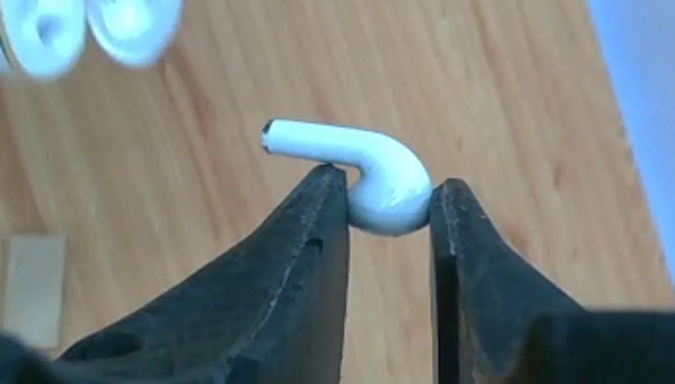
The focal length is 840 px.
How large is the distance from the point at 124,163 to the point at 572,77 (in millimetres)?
345

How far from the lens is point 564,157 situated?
1.995ft

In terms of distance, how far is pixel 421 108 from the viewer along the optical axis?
54.0 cm

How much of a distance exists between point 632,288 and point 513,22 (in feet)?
0.737

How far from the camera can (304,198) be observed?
4.98 inches

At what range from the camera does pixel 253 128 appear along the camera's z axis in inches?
18.75

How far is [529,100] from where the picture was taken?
59.3cm

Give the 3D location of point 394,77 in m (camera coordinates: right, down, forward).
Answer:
(0.037, -0.073, 0.530)

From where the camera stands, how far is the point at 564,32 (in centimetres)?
62.0

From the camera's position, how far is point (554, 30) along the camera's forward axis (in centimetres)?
61.3

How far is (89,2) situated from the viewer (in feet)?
0.625

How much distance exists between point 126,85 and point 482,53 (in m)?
0.250

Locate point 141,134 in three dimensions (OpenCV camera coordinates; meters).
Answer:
(-0.099, -0.031, 0.443)

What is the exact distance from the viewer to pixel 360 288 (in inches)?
4.28

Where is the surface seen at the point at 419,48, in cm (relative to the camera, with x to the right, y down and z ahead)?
(5.5, -9.5, 54.4)

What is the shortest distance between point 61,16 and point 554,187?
1.541 ft
